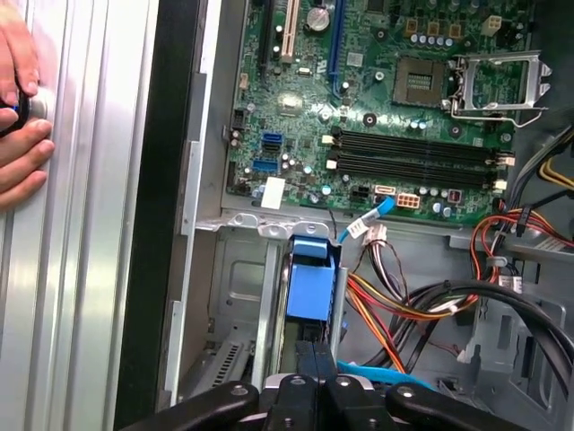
the point at <426, 89> distance from lens: 30.7 centimetres.
the point at <456, 326> distance from viewpoint: 32.6 centimetres.
Distance (the point at <538, 226>, the point at <426, 89>): 14.4 centimetres.
viewer distance to the point at <538, 226>: 26.9 centimetres.
depth reading for the point at <404, 405>: 10.1 centimetres.
